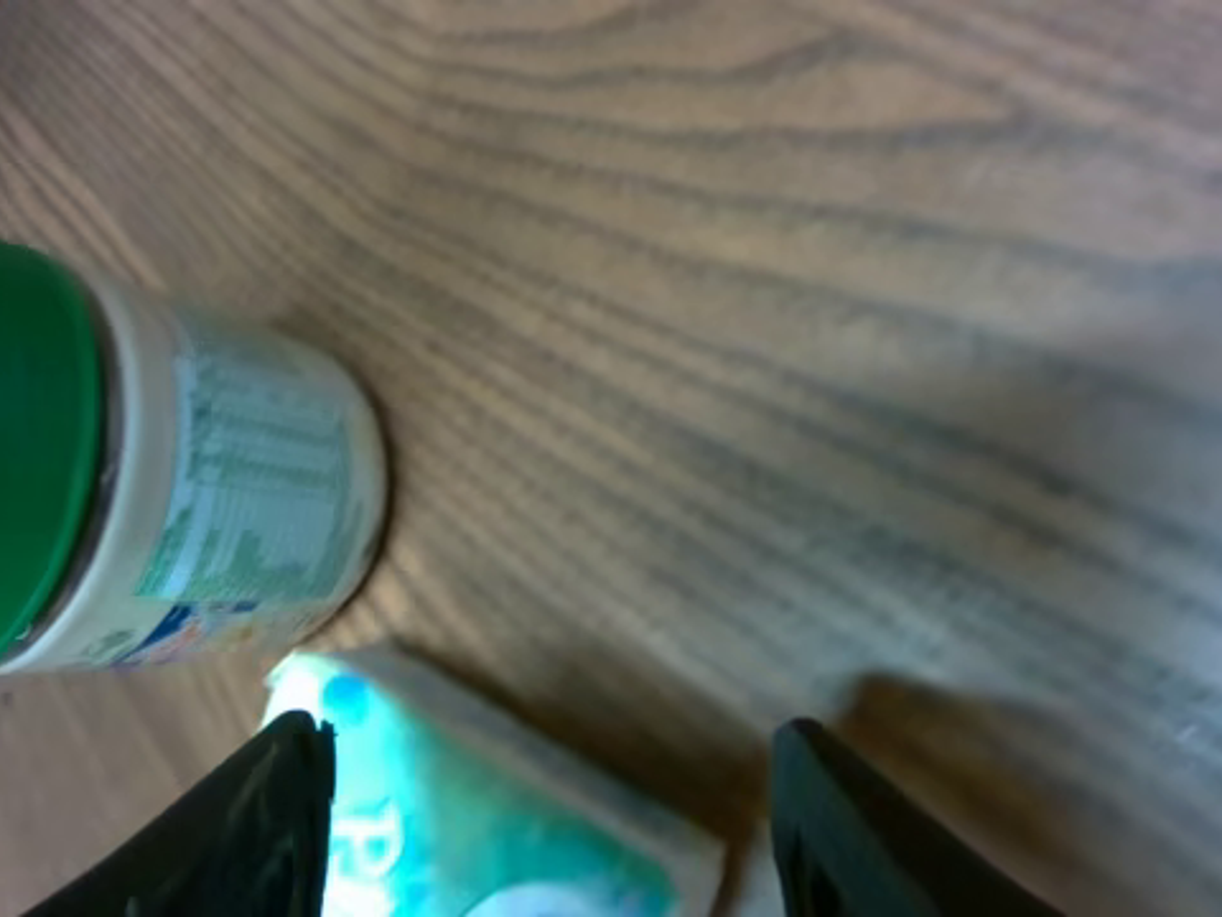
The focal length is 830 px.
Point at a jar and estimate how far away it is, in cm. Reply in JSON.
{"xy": [77, 459], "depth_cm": 10.8}
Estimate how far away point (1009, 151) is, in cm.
11.9
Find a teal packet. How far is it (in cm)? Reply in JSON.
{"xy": [484, 829], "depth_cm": 11.0}
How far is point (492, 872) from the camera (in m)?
0.107
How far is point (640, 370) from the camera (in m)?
0.143
